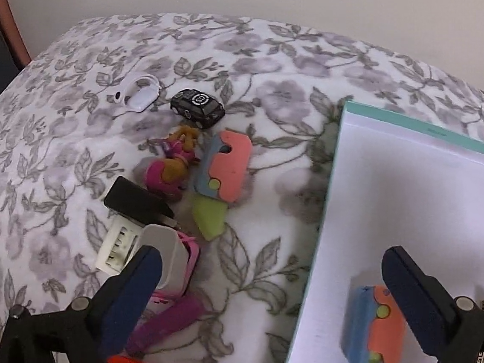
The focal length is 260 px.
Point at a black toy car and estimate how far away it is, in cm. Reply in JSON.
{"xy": [197, 107], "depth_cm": 26.4}
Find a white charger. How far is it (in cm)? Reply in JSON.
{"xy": [174, 254], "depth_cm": 15.3}
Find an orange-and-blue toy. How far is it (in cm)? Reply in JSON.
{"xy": [376, 334], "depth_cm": 15.0}
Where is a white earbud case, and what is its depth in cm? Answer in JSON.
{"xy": [140, 91], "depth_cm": 30.7}
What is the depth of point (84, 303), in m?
0.061
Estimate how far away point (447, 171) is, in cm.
24.4
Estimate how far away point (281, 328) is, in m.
0.176
